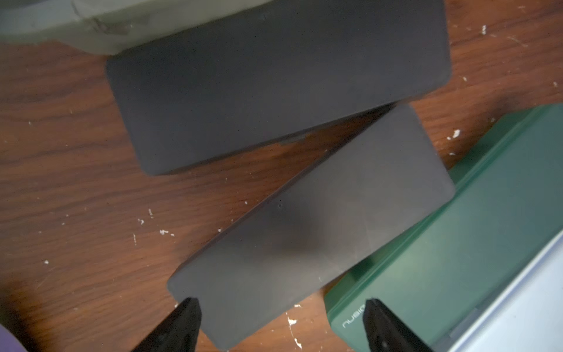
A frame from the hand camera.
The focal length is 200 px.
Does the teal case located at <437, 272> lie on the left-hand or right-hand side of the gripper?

right

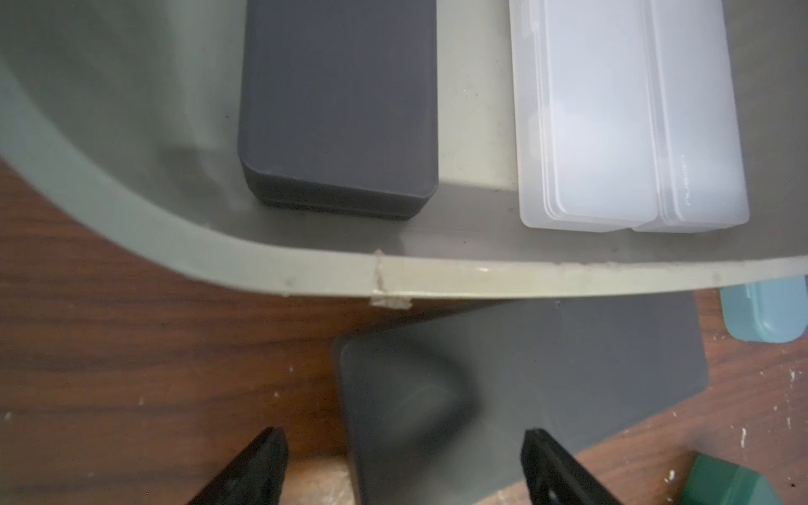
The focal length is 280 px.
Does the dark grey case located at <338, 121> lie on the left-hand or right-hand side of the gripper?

left

